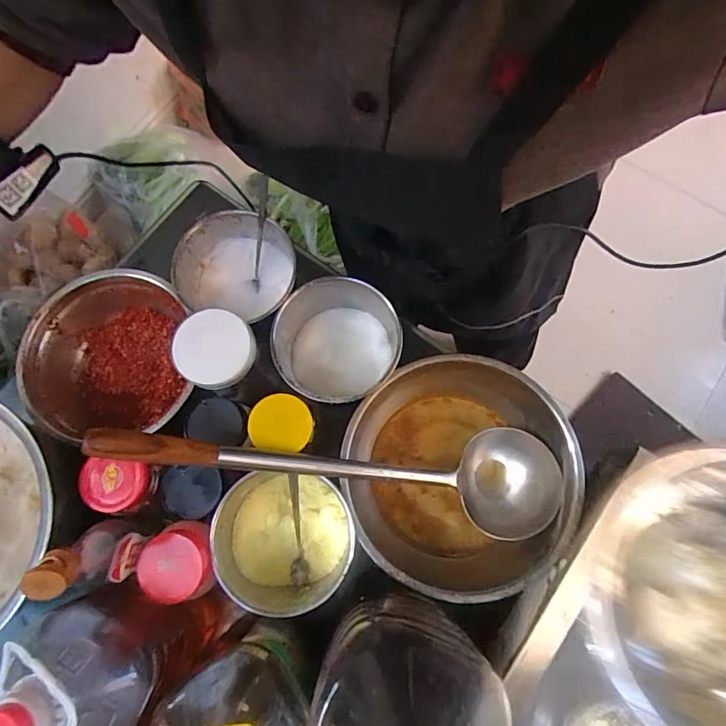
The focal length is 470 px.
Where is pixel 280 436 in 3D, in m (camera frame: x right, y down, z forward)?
(-0.092, 0.082, 0.521)

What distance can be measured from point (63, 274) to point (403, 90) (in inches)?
48.35

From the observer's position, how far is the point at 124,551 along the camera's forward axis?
493 millimetres

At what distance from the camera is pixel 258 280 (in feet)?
2.122

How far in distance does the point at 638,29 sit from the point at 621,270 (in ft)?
4.507

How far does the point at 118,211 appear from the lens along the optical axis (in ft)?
4.604

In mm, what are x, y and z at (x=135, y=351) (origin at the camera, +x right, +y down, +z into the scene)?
(-323, -17, 661)

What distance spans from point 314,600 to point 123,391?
0.385 m

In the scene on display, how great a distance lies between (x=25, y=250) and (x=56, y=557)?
43.04 inches

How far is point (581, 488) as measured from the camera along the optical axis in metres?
0.527

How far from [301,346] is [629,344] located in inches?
45.21

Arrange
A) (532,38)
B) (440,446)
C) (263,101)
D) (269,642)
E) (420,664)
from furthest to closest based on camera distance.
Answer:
(440,446)
(269,642)
(420,664)
(263,101)
(532,38)

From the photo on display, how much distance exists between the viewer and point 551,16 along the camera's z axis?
0.189 meters

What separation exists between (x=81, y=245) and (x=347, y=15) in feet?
4.097

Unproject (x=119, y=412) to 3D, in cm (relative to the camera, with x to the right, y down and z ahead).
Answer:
(-33.7, 6.9, 64.3)

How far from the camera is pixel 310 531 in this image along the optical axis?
0.584 metres

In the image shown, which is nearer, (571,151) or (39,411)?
(571,151)

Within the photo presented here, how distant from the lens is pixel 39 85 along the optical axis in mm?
397

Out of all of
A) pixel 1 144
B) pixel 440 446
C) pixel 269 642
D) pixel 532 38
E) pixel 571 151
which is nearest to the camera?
pixel 532 38

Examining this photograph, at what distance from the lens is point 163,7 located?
26.3 cm

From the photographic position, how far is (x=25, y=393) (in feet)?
1.928

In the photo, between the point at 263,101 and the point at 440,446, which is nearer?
the point at 263,101

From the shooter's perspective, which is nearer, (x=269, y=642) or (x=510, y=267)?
(x=269, y=642)
